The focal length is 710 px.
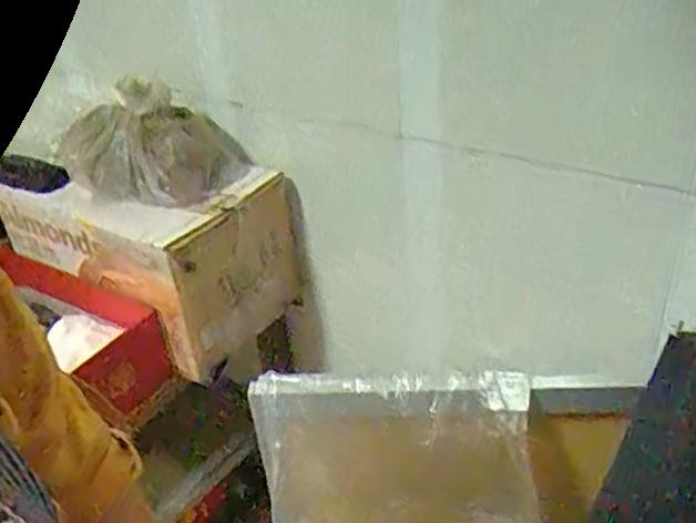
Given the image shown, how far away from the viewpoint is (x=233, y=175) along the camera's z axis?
887 mm

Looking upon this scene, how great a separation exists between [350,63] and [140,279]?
35.5 centimetres

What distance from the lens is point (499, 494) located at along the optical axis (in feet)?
2.252

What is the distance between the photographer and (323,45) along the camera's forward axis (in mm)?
816

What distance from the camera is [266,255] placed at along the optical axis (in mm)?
916

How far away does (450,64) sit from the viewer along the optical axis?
605 mm

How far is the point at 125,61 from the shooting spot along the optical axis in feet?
2.900

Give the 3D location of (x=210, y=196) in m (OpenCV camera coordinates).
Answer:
(-0.166, -0.078, 0.857)

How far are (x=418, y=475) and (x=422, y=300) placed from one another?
0.337 metres

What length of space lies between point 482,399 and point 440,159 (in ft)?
0.845

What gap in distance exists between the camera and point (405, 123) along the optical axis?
2.441 ft

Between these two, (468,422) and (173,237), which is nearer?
(468,422)

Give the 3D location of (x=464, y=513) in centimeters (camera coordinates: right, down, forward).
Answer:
(11.6, 24.9, 70.2)

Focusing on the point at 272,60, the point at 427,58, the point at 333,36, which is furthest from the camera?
the point at 272,60

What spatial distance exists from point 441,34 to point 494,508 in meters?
0.444

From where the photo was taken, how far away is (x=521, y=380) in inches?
27.10

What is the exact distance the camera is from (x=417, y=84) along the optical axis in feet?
2.242

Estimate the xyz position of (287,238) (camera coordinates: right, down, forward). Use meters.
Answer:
(-0.078, -0.029, 0.918)

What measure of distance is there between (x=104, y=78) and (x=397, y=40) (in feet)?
1.291

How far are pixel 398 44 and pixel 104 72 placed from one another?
0.397 m

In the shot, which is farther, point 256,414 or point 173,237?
point 173,237

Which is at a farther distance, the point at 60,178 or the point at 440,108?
the point at 60,178

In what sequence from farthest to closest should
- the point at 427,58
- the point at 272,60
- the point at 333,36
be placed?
1. the point at 272,60
2. the point at 333,36
3. the point at 427,58
